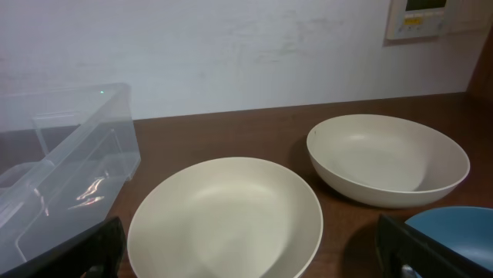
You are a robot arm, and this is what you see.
<question>If this photo were mirrored side-to-side, on which side of centre would the blue bowl at column 457, row 226 be: left or right?</question>
<answer>left</answer>
<question>Turning the picture 90 degrees clockwise into portrait, which half would hold the blue bowl at column 457, row 226, the bottom or top?</question>
<answer>bottom</answer>
